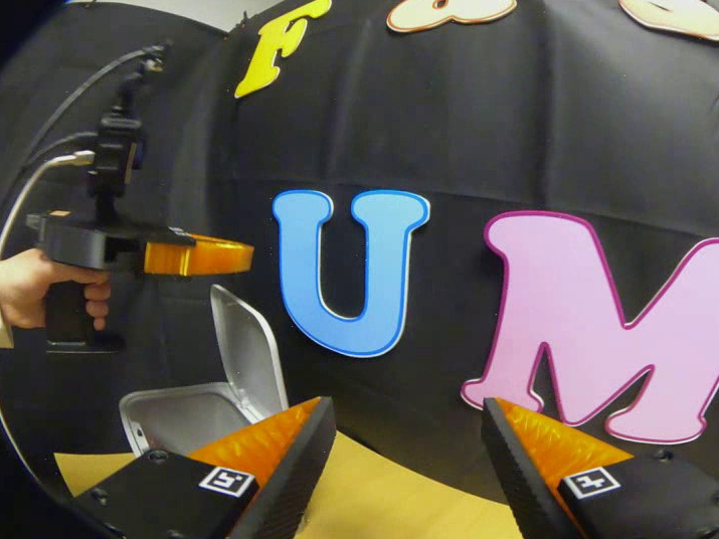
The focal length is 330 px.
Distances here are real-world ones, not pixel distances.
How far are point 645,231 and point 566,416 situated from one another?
294 mm

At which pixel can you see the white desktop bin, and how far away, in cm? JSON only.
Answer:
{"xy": [173, 417], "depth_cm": 40.3}

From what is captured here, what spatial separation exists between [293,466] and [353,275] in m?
0.450

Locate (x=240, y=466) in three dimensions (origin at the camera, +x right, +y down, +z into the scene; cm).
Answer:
(-4.3, 7.4, 8.4)

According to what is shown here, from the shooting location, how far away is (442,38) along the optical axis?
1.238 feet

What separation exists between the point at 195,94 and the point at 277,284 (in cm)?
75.7

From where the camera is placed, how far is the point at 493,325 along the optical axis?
15.17 inches

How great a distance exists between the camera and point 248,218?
73.0 centimetres

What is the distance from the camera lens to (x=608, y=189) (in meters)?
0.263

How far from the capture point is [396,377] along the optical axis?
52.7 centimetres

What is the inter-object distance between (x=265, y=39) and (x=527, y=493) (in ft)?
3.448

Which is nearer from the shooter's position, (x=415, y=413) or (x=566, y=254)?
(x=566, y=254)

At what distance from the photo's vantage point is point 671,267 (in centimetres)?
21.8

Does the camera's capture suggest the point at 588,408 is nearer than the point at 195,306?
Yes

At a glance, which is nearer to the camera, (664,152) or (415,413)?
(664,152)

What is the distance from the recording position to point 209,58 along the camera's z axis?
778mm

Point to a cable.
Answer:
[3, 228]

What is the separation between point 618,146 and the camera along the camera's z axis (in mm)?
245

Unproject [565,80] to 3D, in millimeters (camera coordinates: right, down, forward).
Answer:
(245, -272, 272)
